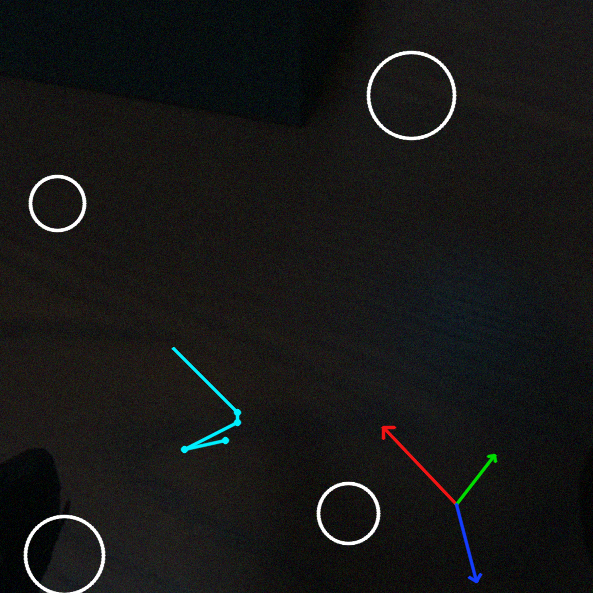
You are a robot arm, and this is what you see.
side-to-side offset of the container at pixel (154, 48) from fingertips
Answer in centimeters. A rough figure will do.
left: 8 cm

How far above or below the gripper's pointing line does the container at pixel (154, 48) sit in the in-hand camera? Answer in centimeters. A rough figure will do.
up: 7 cm

